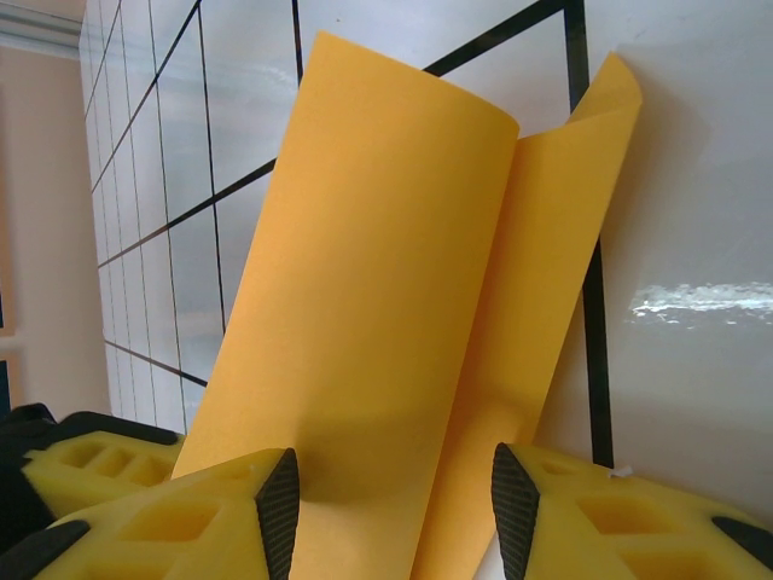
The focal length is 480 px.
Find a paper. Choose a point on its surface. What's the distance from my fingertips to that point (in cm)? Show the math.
Where the fingertips would meet: at (396, 471), depth ≈ 9.3 cm
Paper: at (344, 351), depth ≈ 9.2 cm
Ahead = object depth − fingertip depth = 9.2 − 9.3 = -0.1 cm
Right of the fingertips ≈ -1.0 cm
Down from the fingertips ≈ -2.4 cm
Straight-line distance = √(ahead² + right² + down²) = √((-0.1)² + (-1.0)² + (-2.4)²) = 2.6 cm
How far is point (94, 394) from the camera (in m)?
0.67
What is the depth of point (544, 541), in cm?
6.9
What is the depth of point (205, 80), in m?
0.24
